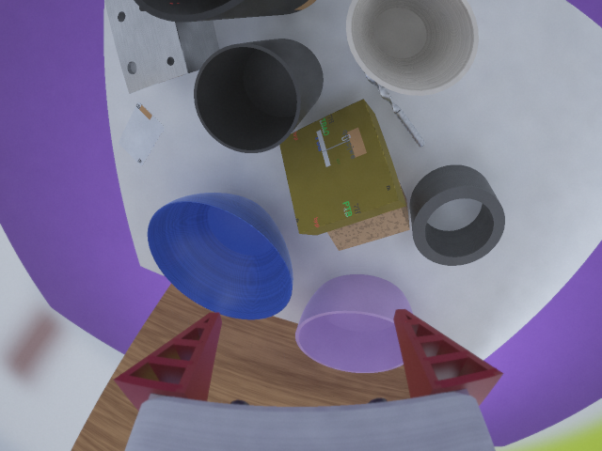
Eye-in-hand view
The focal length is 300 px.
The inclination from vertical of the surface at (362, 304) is 1 degree.
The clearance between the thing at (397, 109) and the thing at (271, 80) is 3.7 centimeters.
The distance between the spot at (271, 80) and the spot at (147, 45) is 12.9 centimeters.
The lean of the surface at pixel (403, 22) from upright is 90 degrees.
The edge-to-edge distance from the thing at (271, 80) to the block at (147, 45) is 2.5 centimeters.
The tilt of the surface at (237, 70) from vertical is 0 degrees.
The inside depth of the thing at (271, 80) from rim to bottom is 9.1 centimeters.
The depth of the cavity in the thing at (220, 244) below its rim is 8.5 centimeters.
